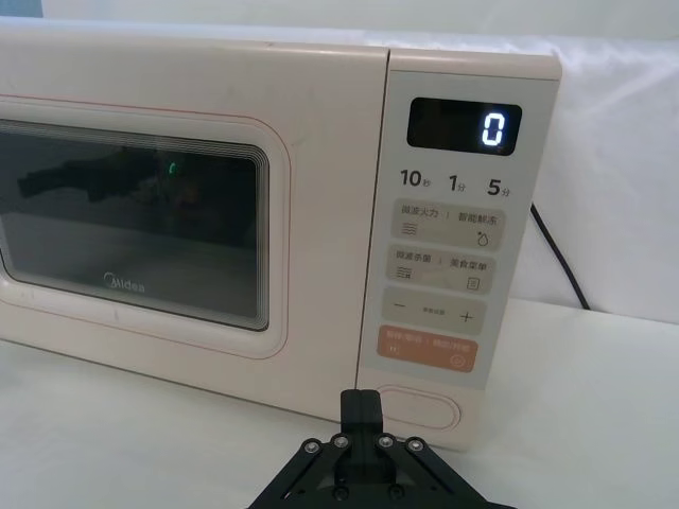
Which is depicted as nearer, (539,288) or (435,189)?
(435,189)

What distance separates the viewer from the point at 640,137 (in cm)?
42.8

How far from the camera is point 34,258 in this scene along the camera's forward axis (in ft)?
1.054

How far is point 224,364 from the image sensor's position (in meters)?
0.298

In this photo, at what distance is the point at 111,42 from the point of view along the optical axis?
0.234 meters

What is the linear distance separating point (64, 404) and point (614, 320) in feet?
1.863

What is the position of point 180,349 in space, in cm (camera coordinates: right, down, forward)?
(-11.8, 6.4, 30.4)

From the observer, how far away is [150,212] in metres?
0.278

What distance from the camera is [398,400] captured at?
0.274 m

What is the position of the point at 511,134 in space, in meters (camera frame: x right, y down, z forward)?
(0.082, -0.062, 0.202)

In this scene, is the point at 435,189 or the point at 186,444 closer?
the point at 435,189

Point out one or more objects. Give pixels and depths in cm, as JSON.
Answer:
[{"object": "button", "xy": [416, 408], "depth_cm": 27.4}]

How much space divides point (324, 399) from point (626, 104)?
41.6 centimetres

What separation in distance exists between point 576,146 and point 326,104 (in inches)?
13.89

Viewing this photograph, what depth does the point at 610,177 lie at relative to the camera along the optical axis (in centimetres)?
45.2

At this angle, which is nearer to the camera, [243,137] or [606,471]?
[243,137]

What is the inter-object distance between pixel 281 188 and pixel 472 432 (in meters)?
0.197

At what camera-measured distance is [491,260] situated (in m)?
0.227
